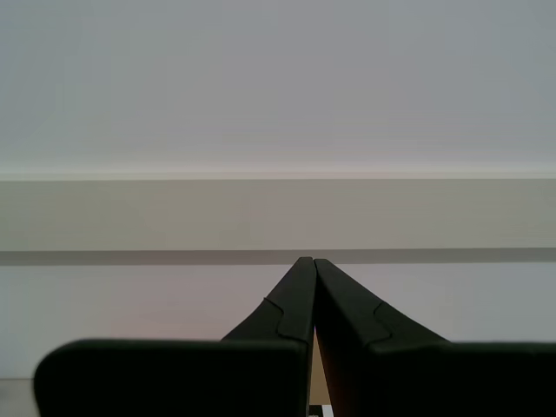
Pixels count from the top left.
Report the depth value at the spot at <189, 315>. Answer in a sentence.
The picture puts the spot at <189, 315> at a depth of 48.5 cm.
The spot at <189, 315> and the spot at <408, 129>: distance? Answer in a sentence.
The distance of the spot at <189, 315> from the spot at <408, 129> is about 38.7 cm.
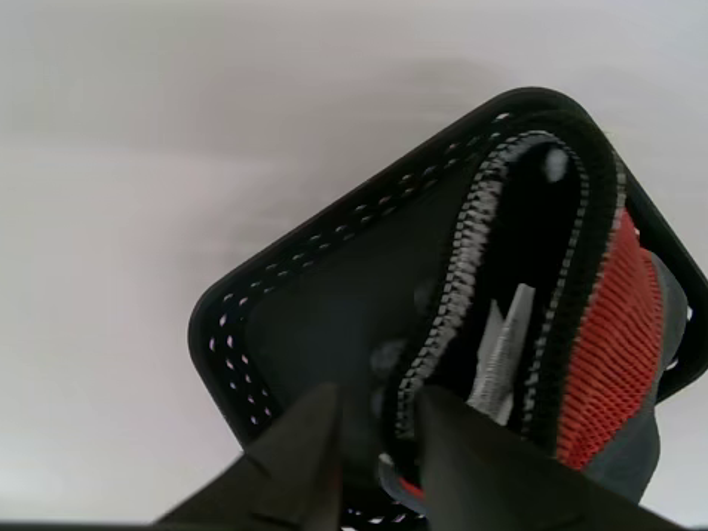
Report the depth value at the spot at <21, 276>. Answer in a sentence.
The picture puts the spot at <21, 276> at a depth of 31.0 cm.
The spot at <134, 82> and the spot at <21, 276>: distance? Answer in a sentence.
The distance of the spot at <134, 82> from the spot at <21, 276> is about 12.4 cm.
